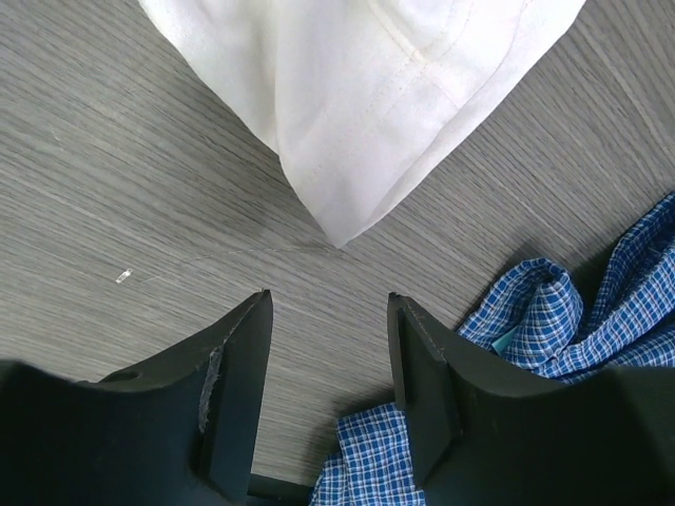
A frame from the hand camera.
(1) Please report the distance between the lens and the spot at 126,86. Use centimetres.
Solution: 13.7 centimetres
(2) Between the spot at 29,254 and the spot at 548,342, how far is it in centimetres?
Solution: 22.6 centimetres
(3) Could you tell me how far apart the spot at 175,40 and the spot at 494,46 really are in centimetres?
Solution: 10.0 centimetres
